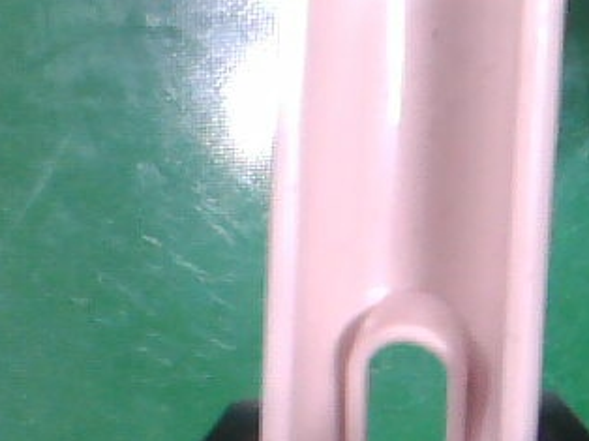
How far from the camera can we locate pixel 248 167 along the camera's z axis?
0.22m

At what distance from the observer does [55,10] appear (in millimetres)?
217

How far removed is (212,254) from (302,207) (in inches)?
5.26

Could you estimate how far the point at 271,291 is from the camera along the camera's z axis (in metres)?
0.10

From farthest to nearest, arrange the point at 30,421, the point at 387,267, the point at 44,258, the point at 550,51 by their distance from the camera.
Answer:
the point at 30,421 → the point at 44,258 → the point at 387,267 → the point at 550,51

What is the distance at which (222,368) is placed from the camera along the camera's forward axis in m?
0.25

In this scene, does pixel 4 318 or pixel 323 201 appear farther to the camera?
pixel 4 318

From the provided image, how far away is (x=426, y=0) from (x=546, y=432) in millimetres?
53

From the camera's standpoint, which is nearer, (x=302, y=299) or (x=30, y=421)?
(x=302, y=299)

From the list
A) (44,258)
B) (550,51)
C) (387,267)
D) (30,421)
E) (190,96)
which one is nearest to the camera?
(550,51)

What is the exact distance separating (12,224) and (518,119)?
6.94 inches

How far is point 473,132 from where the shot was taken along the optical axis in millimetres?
109

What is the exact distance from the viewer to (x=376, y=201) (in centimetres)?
11.7

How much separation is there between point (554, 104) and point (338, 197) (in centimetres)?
2.8

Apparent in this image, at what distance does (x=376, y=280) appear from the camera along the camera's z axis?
0.391ft

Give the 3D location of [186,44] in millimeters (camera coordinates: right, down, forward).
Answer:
(-24, -39, 211)

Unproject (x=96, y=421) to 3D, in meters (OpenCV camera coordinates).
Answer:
(-0.055, 0.057, 0.270)

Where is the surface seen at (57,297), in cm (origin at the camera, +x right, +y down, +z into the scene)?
(-6.2, 2.0, 25.3)

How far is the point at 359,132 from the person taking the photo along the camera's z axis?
0.11 metres

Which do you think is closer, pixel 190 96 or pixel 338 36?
pixel 338 36

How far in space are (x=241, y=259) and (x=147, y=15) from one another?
2.46 inches

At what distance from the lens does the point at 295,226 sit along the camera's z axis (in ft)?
0.33
